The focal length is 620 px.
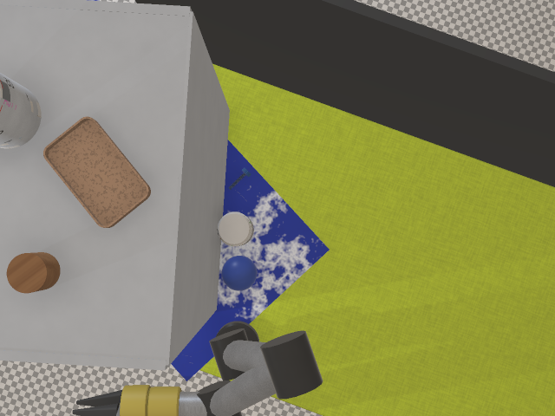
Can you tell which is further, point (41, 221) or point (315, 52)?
point (315, 52)

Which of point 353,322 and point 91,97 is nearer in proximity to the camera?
point 91,97

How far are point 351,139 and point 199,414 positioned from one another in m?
0.587

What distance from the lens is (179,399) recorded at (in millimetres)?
1094

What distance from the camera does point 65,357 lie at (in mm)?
672

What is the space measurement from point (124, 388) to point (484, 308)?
0.691 meters

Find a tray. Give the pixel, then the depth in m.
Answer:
[96, 172], 0.679 m

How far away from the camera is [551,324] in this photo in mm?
1203

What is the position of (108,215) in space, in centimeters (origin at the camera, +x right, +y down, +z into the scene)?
(-18.4, 0.8, 67.7)

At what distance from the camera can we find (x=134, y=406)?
1.073 m

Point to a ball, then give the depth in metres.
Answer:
(238, 273), 1.140 metres

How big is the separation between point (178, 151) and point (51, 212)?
15.4 cm

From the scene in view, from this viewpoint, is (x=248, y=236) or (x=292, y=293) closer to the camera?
(x=248, y=236)

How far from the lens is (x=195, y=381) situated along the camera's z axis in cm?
190.8

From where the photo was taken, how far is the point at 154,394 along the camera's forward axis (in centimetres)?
108.9

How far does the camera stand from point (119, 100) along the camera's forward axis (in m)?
0.686

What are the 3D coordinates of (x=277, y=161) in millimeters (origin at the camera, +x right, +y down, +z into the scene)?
(-1, -91, 1219)

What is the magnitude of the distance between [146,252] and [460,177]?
29.34 inches

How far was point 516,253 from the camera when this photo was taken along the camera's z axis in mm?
1210
